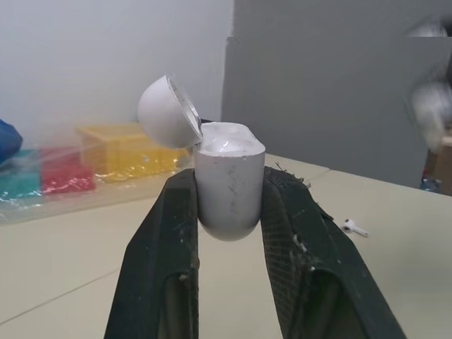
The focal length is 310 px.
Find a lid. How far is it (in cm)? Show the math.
Location: (168, 116)
Endpoints: (148, 87), (187, 146)
Span in the image = √((187 - 148)² + (146 - 87)²) = 71 px
Actual span ≈ 1.9 cm
Depth = focal length × actual span / span in the image = 310 × 1.9 / 71 = 8.3 cm
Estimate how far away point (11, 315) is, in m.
0.205
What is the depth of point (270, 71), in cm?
80.6
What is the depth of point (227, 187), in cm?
8.1
